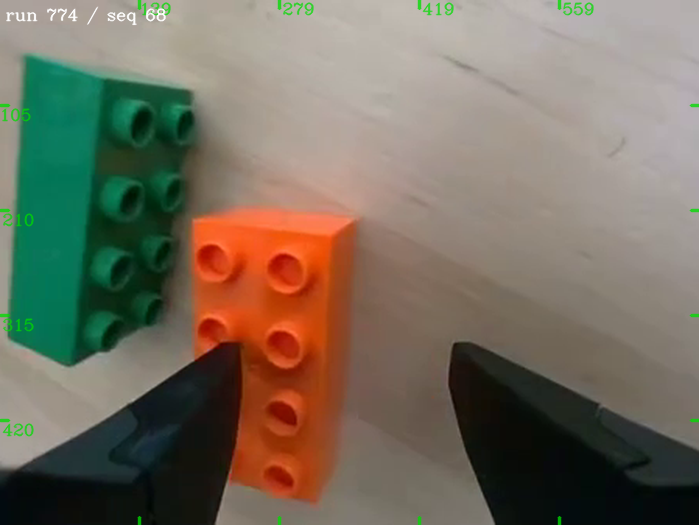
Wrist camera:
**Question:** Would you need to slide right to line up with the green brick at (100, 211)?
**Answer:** no

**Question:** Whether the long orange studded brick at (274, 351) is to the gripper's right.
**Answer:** no

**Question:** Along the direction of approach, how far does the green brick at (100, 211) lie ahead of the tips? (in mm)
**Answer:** about 7 mm

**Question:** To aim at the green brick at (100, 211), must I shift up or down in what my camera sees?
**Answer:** up

